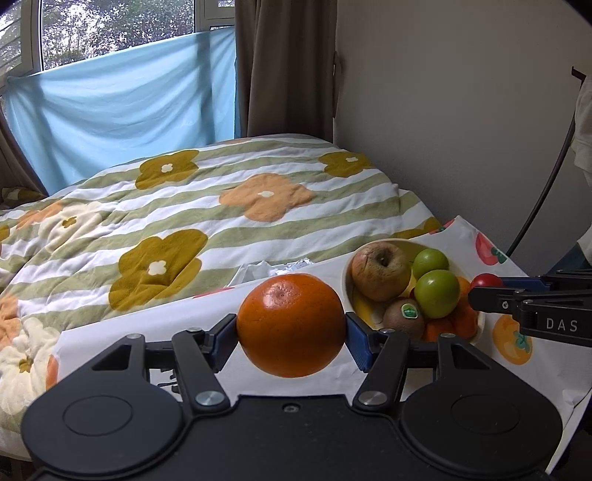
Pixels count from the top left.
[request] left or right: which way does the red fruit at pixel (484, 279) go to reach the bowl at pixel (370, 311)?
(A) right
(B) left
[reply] B
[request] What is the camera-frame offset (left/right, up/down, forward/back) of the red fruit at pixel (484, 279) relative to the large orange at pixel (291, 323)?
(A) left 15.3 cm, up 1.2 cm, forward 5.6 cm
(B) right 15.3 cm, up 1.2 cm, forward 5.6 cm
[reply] B
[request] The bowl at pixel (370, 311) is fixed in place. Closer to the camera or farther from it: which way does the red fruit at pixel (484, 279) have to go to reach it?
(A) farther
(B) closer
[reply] A
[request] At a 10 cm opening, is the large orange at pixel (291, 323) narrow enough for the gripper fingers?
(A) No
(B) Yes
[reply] B
